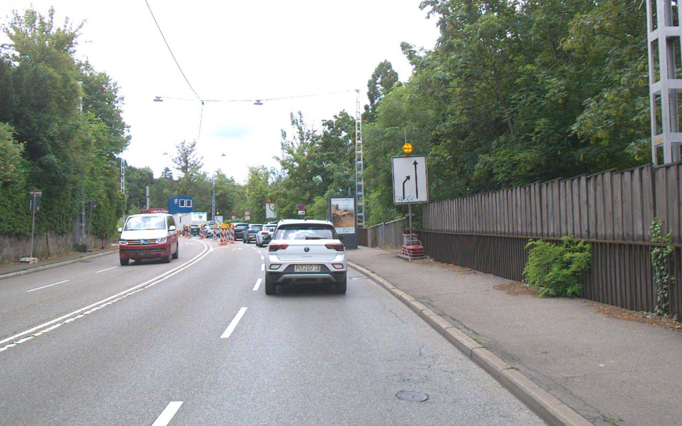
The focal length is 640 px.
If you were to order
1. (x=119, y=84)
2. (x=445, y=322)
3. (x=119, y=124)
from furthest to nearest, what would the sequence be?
(x=119, y=84)
(x=119, y=124)
(x=445, y=322)

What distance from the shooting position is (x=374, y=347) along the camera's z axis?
25.5ft

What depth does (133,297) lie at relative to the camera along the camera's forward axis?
13019mm

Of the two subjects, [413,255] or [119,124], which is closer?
[413,255]

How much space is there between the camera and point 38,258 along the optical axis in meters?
27.0

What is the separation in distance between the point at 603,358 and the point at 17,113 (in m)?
28.5

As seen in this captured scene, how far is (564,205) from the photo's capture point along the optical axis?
1152cm

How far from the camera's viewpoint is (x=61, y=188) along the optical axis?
29887mm

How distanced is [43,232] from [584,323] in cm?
2757

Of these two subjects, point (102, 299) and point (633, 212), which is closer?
point (633, 212)

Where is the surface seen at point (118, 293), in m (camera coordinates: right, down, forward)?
(-4.84, 1.66, 13.80)

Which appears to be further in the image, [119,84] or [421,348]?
[119,84]

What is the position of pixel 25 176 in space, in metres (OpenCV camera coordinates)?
(-13.25, -1.43, 26.60)

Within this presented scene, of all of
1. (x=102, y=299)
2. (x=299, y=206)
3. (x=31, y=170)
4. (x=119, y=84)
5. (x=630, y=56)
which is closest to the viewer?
(x=630, y=56)

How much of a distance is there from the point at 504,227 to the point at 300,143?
2337 inches

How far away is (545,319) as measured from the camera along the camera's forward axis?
8.54 meters

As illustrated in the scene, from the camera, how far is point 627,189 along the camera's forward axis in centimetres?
935

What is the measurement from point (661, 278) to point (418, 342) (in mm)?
3301

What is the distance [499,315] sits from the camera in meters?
9.05

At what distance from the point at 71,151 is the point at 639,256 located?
26.3 m

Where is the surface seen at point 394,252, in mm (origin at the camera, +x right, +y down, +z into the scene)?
(2279, 1586, 26893)

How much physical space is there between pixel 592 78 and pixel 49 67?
23633mm

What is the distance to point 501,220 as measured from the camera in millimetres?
14980
